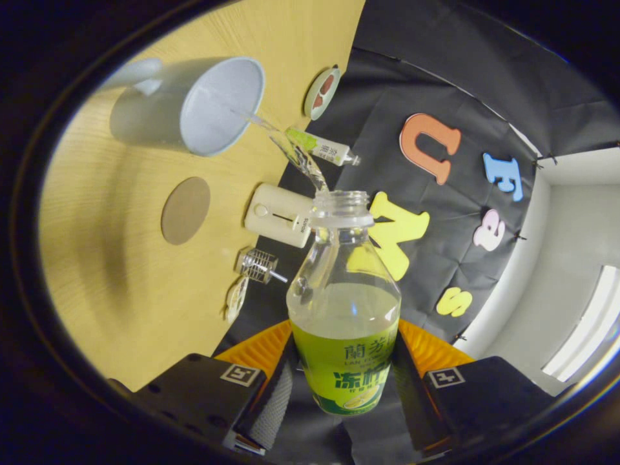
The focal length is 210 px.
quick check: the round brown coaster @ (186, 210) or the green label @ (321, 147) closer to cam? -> round brown coaster
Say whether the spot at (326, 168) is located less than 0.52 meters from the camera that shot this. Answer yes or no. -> No.
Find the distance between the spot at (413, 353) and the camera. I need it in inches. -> 3.1
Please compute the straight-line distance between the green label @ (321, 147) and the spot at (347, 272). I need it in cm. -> 46.8
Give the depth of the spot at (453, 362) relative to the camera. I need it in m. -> 0.061
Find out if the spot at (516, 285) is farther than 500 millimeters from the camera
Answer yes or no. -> Yes.
